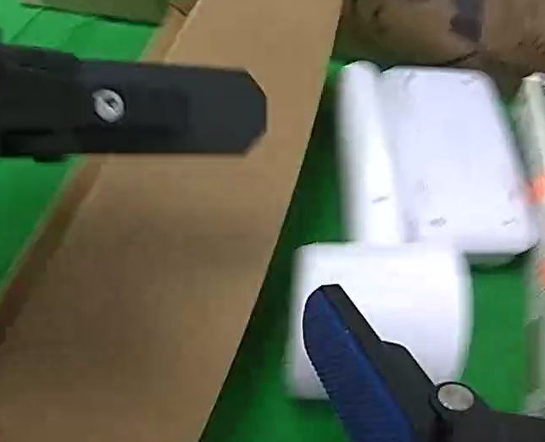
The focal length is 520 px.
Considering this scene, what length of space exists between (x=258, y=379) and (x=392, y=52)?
177 mm

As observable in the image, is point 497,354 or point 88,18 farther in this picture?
point 88,18

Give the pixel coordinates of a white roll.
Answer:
[381, 317]

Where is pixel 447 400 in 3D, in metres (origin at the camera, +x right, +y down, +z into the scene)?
(0.033, 0.032, 0.086)

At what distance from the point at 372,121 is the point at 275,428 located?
135 millimetres

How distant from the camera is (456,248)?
20.0cm

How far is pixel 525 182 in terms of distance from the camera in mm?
218

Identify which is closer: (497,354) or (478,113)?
(497,354)

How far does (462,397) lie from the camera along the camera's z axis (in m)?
0.087

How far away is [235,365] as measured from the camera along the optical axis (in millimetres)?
199

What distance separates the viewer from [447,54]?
0.256 meters

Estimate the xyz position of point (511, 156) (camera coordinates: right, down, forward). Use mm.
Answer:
(113, -25, 223)

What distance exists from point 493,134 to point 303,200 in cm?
9.7

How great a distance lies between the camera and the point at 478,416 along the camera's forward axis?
82mm

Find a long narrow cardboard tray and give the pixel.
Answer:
(164, 232)

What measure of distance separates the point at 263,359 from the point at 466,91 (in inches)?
6.22

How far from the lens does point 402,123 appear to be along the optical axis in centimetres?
23.2

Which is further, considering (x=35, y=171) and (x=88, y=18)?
(x=88, y=18)

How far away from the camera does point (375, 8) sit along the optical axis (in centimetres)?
24.5
